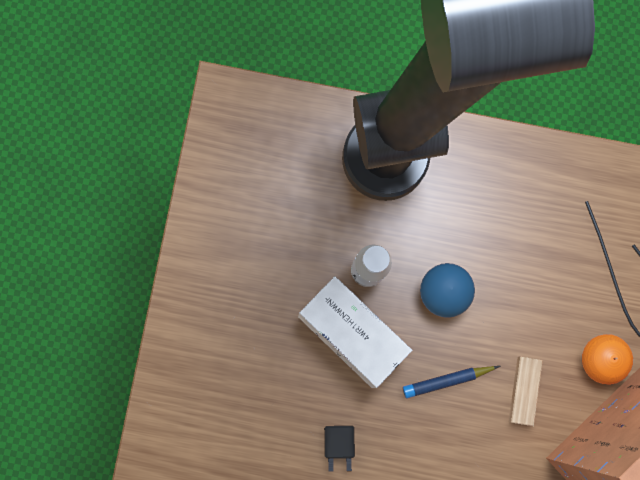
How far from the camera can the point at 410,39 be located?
2212 mm

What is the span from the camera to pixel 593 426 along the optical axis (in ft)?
4.354

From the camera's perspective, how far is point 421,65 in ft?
2.823

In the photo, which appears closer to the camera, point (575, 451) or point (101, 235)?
point (575, 451)

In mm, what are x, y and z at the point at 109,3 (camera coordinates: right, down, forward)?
(-415, -466, 2200)

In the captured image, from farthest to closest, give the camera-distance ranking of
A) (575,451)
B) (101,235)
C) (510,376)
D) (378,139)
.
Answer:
(101,235) → (510,376) → (575,451) → (378,139)

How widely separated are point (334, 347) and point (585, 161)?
16.19 inches

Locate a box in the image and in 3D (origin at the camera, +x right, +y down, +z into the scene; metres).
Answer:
[354,333], at (0.041, 0.110, 1.311)

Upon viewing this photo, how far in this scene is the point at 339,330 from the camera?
4.300ft

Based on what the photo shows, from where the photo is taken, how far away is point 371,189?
137.9 centimetres

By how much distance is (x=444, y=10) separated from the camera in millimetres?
672

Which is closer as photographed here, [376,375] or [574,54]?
[574,54]

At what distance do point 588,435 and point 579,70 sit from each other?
42.82 inches

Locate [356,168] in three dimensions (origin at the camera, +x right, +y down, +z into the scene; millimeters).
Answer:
(45, -89, 1382)

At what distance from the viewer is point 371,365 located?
1.307 metres

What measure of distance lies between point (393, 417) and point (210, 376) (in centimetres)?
23.2

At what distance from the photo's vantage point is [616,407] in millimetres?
1318

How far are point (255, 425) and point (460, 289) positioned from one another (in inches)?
11.87

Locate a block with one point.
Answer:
[525, 391]
